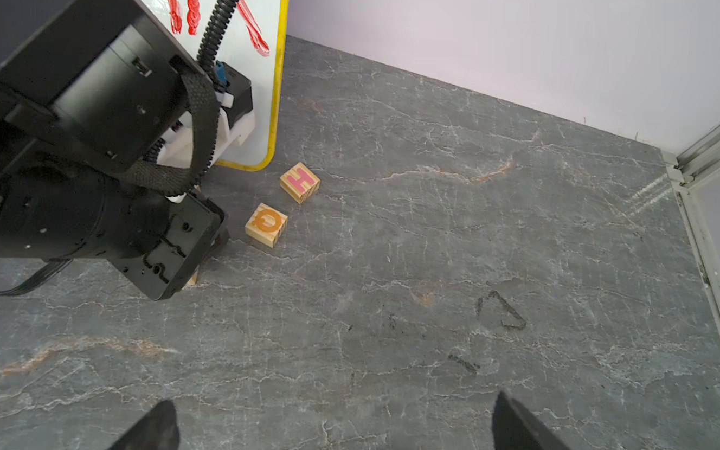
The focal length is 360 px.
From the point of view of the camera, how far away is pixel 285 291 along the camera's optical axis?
0.328 meters

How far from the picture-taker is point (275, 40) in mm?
295

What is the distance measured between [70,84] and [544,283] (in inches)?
16.12

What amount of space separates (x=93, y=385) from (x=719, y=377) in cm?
55.6

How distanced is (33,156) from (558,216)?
1.544ft

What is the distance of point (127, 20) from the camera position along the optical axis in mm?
115

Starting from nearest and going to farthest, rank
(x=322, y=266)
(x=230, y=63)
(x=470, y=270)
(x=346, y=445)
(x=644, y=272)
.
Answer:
(x=346, y=445) → (x=230, y=63) → (x=322, y=266) → (x=470, y=270) → (x=644, y=272)

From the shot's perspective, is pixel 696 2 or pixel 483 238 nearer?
pixel 483 238

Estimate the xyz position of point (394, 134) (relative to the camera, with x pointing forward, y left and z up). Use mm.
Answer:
(453, -41, 105)

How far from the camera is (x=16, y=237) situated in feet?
0.414

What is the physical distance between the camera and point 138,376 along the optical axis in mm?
271

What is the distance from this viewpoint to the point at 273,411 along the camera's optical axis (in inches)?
11.04

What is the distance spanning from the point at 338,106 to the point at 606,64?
35.2 cm

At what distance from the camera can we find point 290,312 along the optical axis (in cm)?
32.1

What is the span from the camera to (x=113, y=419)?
0.255 metres

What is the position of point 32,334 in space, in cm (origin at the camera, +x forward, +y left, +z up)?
(26.8, 25.7, -8.0)

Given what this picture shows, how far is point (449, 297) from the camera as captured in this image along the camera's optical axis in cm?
36.0

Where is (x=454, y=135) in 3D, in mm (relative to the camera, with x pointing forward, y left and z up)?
(473, -118, 107)

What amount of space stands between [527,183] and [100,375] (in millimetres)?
469

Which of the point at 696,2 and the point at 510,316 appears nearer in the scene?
the point at 510,316

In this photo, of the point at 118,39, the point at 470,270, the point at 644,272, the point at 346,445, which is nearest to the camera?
the point at 118,39

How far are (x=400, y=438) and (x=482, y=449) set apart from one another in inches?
2.65

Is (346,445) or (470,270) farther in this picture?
(470,270)
